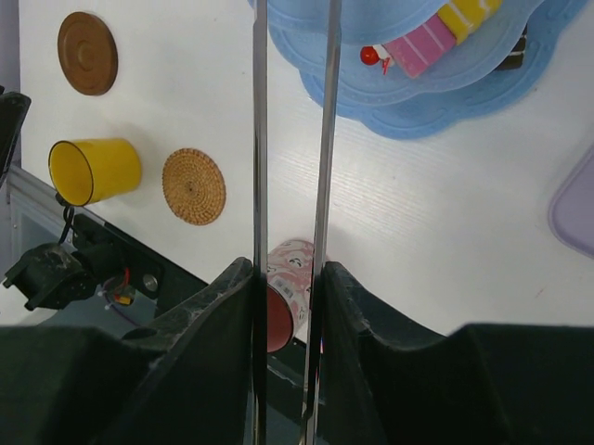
The woven coaster at pixel x=195, y=190, when compared with the yellow cake at pixel x=462, y=16 in the photo, sits on the left.
The side of the image the woven coaster at pixel x=195, y=190 must move toward to reach the yellow mug is the left.
Left/right direction to push the yellow mug to the pink cake at pixel x=415, y=51: right.
Camera depth of the yellow mug relative to the yellow cake at pixel x=462, y=16: farther.
the depth move for the pink cake at pixel x=415, y=51 to reach the yellow mug, relative to the camera, is farther
the depth move for the pink cake at pixel x=415, y=51 to reach the woven coaster at pixel x=195, y=190, relative to the camera, is farther
